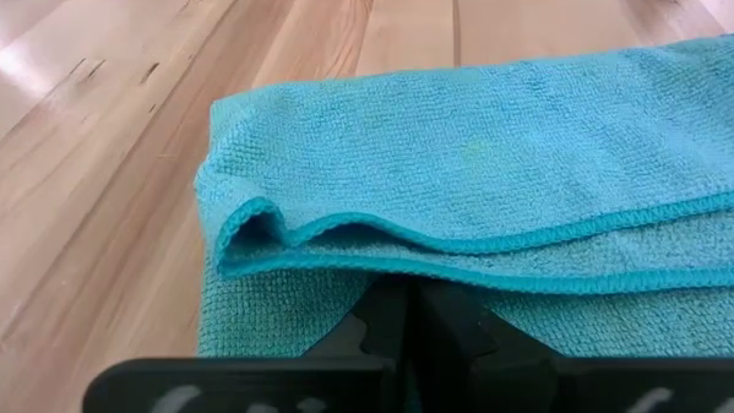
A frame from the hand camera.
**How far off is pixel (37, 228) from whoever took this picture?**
12cm

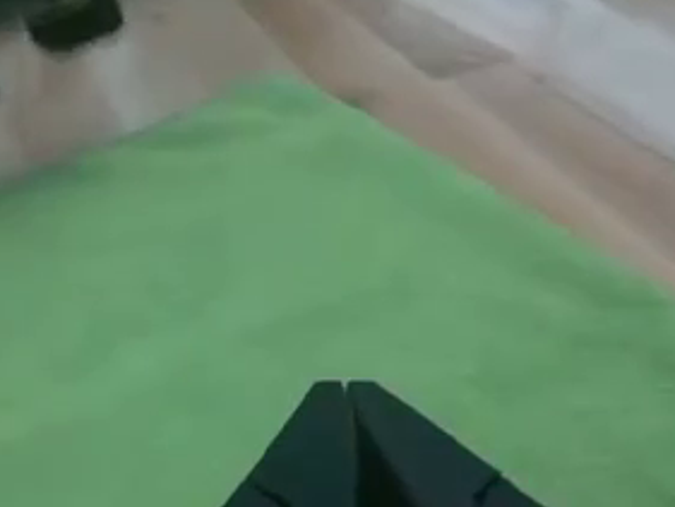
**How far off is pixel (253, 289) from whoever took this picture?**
24cm

